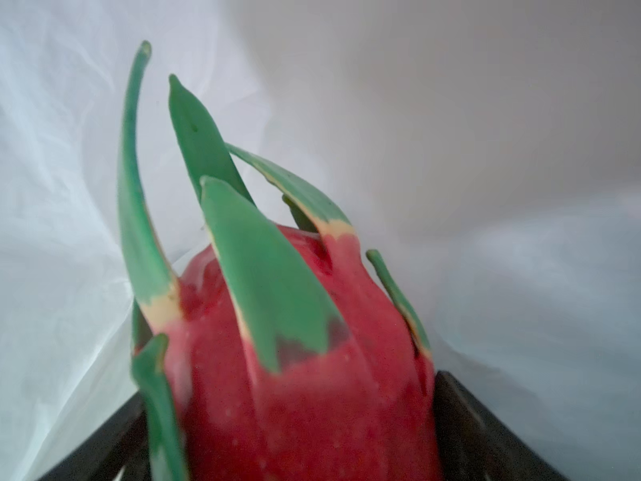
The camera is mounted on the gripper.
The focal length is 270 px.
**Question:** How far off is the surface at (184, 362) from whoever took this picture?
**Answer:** Roughly 6.5 cm.

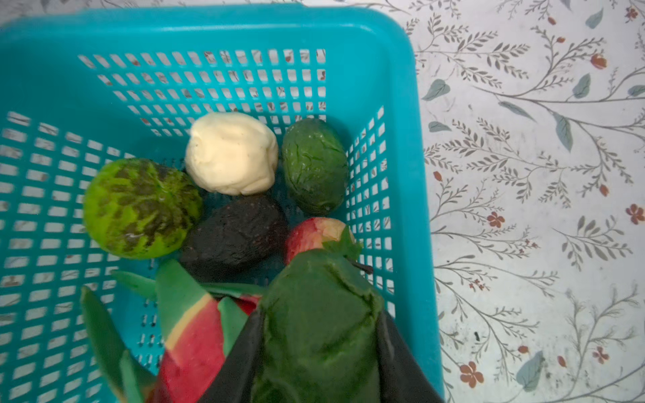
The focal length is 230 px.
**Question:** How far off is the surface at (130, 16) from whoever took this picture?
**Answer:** Roughly 13.7 cm.

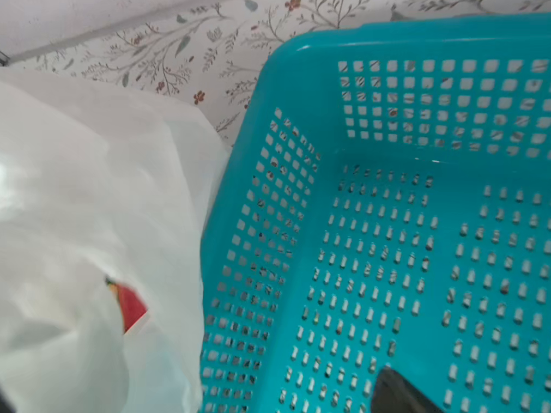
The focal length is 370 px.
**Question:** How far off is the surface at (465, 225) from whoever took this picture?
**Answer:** Roughly 30.4 cm.

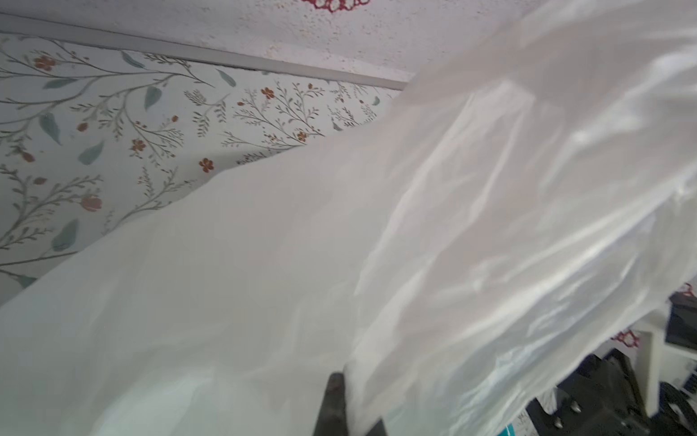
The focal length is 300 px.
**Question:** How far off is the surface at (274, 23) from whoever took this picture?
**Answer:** Roughly 43.6 cm.

